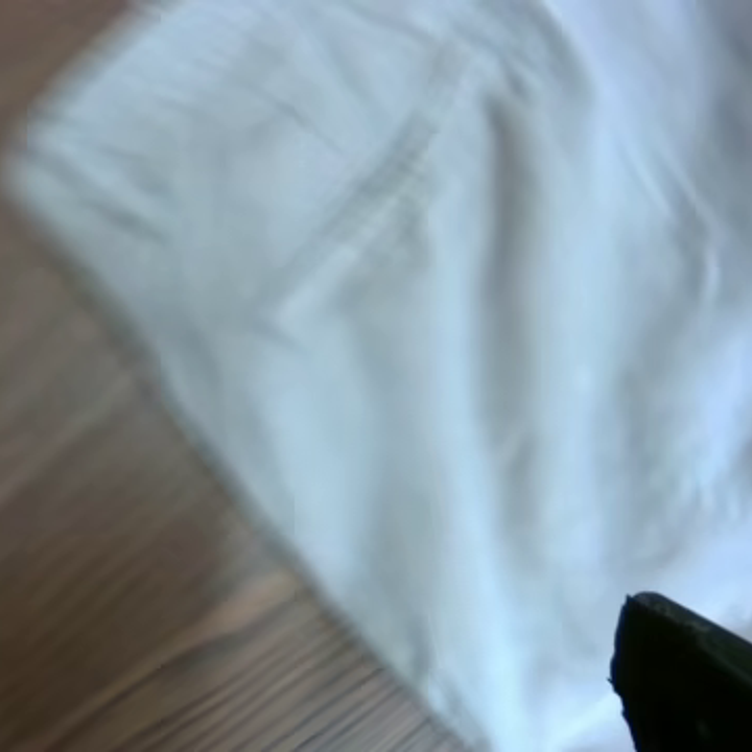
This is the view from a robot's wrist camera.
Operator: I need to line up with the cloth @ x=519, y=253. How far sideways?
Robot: Just about 8.7 cm right.
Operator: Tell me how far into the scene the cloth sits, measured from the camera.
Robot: About 26.4 cm from the camera.
